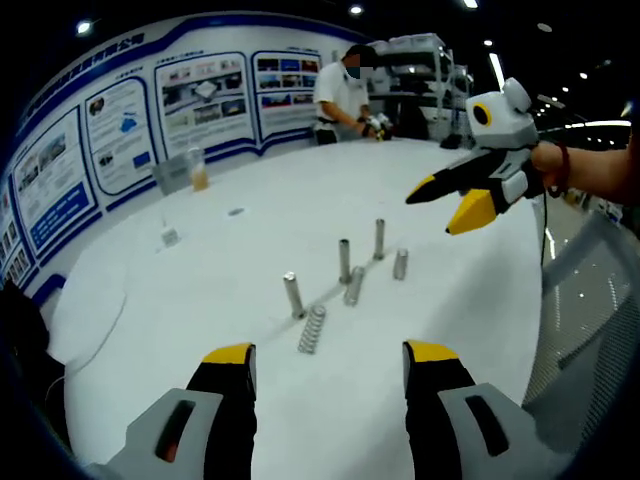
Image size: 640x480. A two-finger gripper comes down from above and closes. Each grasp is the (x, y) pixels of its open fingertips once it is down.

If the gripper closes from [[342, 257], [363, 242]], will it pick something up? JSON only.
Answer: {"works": false, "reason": "finger_hits_object"}

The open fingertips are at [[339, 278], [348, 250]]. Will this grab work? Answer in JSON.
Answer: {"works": true}

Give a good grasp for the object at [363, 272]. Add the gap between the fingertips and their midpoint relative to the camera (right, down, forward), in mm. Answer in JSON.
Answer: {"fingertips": [[336, 274], [358, 255]], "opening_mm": 42, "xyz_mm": [26, 23, 243]}

